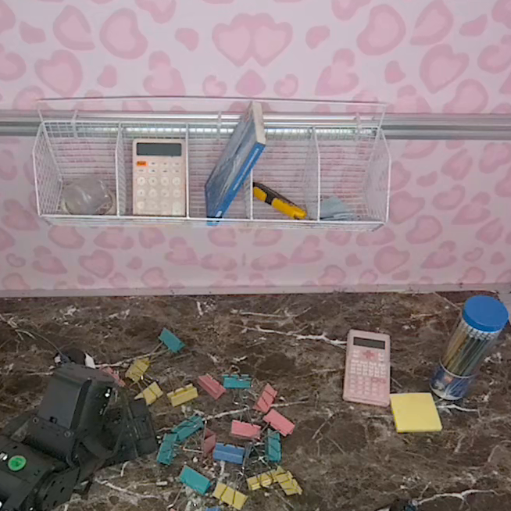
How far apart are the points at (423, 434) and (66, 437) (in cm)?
67.6
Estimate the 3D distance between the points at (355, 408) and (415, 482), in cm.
16.2
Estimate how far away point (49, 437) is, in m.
0.566
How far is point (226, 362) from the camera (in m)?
1.121
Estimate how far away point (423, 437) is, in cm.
100.9
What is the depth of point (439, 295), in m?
1.231
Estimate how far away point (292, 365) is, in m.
1.112
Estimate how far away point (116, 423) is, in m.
0.685
